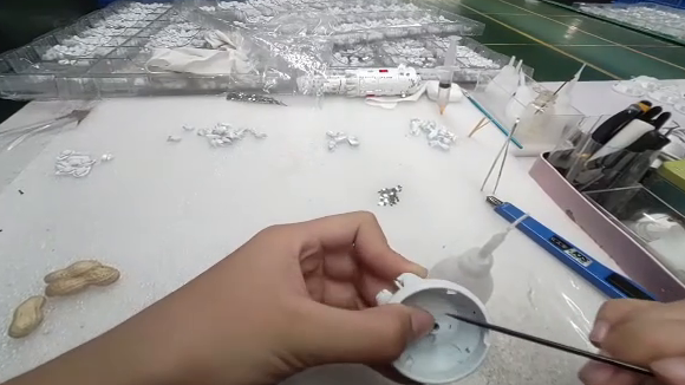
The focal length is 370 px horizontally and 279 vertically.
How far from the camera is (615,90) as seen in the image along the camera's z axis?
1.570 feet

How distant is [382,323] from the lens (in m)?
0.148

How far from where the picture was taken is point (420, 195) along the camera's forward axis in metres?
0.315

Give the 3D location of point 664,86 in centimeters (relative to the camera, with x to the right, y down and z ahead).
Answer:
(48.6, -20.1, 48.5)

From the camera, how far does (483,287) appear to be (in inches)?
8.58

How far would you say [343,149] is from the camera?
35.6 cm

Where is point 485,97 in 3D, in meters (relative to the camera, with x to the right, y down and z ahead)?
(0.179, -0.152, 0.427)

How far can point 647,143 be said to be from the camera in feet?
0.809

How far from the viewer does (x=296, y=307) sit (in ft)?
0.498

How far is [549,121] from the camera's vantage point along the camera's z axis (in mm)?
357

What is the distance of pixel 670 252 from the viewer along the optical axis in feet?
0.788

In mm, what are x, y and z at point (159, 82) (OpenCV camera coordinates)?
(-210, -166, 415)
